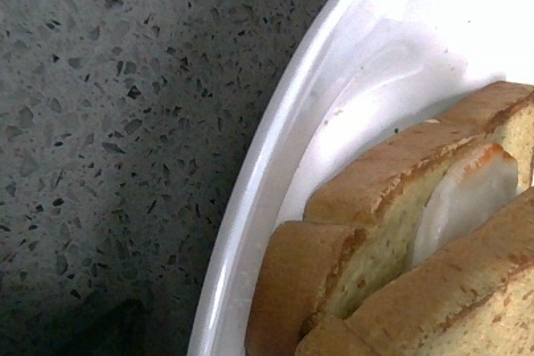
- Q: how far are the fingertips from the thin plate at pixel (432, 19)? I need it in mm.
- Approximately 90 mm
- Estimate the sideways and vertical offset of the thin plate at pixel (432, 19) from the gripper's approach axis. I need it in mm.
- 24 mm to the right; 47 mm up
